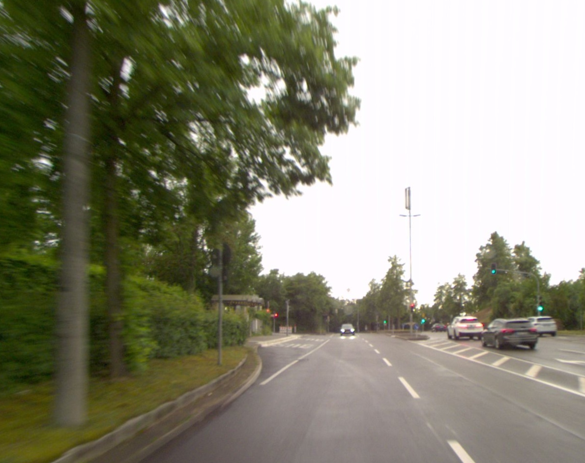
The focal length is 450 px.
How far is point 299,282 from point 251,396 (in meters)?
63.4

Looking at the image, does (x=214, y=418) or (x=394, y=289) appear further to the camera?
(x=394, y=289)

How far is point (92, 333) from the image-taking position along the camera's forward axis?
7.82m

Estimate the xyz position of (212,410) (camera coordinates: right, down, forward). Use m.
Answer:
(-1.35, 3.06, 7.48)

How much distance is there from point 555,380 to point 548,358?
6.06m

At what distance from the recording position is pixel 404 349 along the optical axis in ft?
73.6

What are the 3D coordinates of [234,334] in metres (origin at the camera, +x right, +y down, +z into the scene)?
(-2.09, 3.91, 16.92)

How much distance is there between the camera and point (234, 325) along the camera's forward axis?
16.4 m

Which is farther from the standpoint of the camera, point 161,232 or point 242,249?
point 242,249

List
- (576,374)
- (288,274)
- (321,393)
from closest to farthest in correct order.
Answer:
(321,393)
(576,374)
(288,274)

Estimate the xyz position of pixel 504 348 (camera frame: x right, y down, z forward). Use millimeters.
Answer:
(9806, 5252, 18946)

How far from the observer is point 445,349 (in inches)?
846

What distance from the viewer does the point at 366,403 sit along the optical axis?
8151 mm

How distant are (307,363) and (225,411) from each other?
8800 millimetres

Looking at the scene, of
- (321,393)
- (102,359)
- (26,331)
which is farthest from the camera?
(321,393)

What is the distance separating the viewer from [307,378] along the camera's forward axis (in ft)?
39.4

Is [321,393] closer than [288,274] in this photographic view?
Yes

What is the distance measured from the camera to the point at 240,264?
30044 millimetres

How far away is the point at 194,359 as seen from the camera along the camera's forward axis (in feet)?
40.1

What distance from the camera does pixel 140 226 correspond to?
32.7ft

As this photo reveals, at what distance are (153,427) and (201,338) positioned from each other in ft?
22.8

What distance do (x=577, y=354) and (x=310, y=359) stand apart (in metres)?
11.1

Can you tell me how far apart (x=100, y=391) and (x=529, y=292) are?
2126 inches
